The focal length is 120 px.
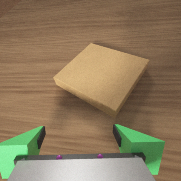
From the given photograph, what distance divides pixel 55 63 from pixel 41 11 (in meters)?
0.354

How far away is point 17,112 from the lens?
7.61 inches

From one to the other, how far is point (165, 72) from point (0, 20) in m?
0.600

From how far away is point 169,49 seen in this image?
10.08 inches

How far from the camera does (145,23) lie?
0.328 meters

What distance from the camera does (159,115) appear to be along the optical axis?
17.6 cm

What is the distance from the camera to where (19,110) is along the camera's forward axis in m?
0.196

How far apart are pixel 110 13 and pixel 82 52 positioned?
234mm

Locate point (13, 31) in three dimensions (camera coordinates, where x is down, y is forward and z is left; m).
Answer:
(-0.197, 0.384, 0.260)

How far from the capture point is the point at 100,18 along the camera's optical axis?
14.63 inches

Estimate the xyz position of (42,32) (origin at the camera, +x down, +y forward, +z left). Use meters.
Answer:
(-0.177, 0.358, 0.146)

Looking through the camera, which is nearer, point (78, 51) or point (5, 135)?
point (5, 135)

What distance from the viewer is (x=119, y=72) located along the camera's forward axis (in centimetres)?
20.1

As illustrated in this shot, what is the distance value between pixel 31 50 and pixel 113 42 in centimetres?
20.8

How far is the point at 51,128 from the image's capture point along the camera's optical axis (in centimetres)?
17.3
